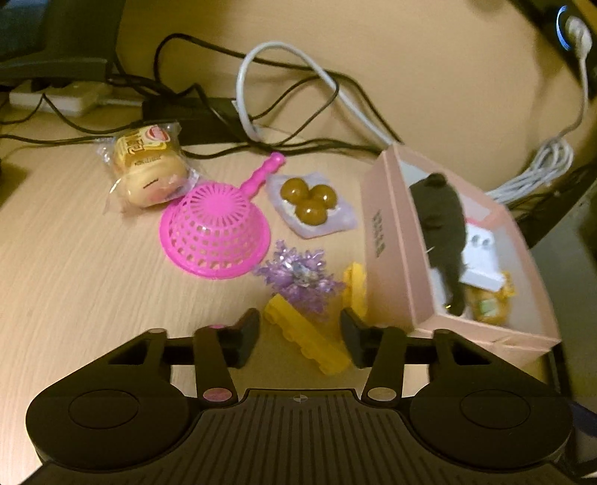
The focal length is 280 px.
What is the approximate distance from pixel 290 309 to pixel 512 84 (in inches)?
14.56

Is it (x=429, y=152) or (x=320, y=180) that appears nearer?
(x=320, y=180)

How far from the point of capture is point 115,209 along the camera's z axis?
0.185 meters

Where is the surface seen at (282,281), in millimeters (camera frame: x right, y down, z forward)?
(-13, 25, 197)

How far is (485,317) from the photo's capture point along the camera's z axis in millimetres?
215

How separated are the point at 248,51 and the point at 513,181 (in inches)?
15.42

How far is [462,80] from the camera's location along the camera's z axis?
0.247 metres

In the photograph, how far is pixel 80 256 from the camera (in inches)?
5.99

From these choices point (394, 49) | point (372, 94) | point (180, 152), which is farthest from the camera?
point (372, 94)

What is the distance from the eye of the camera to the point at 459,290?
230 mm

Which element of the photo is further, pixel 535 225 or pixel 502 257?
pixel 535 225

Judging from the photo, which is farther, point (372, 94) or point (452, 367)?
point (372, 94)

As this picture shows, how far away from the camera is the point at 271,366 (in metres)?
0.160

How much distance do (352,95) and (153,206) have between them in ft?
0.787

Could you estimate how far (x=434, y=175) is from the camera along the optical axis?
0.230 meters

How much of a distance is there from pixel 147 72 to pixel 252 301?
0.309 meters

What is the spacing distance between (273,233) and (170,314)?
10.4 centimetres

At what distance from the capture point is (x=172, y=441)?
0.043 meters

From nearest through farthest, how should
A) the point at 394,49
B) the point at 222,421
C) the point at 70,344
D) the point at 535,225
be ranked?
the point at 222,421 → the point at 70,344 → the point at 394,49 → the point at 535,225

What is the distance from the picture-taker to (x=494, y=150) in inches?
12.10

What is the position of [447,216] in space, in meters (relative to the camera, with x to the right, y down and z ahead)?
(0.131, -0.026, 0.225)

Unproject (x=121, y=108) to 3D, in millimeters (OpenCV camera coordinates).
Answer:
(-219, -169, 261)

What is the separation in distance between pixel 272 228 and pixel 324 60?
19.6 centimetres
